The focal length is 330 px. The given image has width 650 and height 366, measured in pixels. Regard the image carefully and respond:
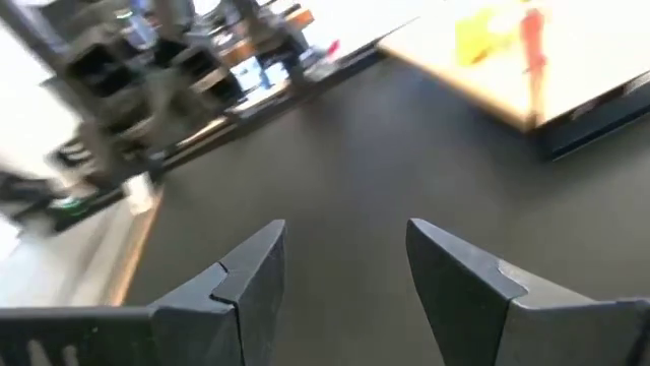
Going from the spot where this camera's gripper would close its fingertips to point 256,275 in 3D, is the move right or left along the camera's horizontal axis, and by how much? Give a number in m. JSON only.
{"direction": "left", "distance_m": 0.025}

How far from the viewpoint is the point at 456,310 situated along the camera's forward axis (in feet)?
0.250

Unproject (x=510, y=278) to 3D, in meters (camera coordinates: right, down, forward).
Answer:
(0.038, 0.019, 0.066)

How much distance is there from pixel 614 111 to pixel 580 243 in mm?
151

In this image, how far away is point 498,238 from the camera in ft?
0.837

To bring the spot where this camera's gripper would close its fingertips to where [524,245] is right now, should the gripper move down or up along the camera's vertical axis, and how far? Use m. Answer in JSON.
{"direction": "down", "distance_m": 0.028}

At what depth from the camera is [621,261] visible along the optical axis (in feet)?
0.675

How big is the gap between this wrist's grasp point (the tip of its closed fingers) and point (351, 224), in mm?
231

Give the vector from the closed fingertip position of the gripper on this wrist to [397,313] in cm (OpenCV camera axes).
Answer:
(4.5, 8.0, 13.6)

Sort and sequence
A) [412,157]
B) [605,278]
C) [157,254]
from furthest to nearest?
[157,254] > [412,157] > [605,278]

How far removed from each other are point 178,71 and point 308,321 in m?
0.239

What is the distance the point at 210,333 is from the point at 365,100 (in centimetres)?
51.8

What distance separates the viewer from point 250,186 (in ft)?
1.603

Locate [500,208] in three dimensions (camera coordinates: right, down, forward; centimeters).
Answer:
(14.8, 2.2, 27.5)

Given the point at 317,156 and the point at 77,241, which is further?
the point at 77,241

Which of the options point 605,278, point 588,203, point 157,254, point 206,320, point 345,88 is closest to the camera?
point 206,320

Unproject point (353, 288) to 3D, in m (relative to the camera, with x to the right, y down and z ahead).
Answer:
(0.026, 0.090, 0.279)

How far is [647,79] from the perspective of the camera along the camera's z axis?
26.0 cm

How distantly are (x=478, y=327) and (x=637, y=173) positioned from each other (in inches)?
10.68

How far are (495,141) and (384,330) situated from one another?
0.726 ft

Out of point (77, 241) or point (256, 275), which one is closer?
point (256, 275)

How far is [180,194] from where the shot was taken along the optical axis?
574mm

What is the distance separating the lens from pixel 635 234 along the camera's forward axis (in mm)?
214

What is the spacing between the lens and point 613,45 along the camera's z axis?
29.2 cm

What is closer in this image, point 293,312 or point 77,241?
point 293,312

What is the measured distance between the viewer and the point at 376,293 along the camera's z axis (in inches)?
10.48

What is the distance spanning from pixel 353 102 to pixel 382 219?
0.280m
